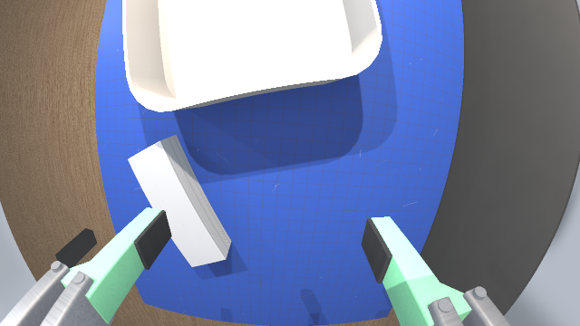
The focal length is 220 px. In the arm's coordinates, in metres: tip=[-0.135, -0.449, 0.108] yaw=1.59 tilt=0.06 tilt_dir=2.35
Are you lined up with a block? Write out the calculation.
Block: pixel (181, 201)
Where the gripper would land: (272, 149)
Error right in the picture ≈ -0.097 m
Error up in the picture ≈ -0.048 m
Picture right, in the arm's axes = (cos(yaw), sin(yaw)) = (cos(1.59), sin(1.59)) = (-0.019, 1.000)
Picture up, in the arm's axes = (-sin(yaw), cos(yaw)) = (-1.000, -0.019)
Move = error right × picture right + error up × picture up = -0.097 × (-0.019, 1.000) + (-0.048) × (-1.000, -0.019) = (0.050, -0.096) m
Target = tip + move = (-0.135, -0.449) + (0.050, -0.096) = (-0.085, -0.545) m
Length of the move = √(0.050² + (-0.096)²) = 0.108 m
Lined up (within 0.02 m)? 0.108 ≥ 0.02, so no
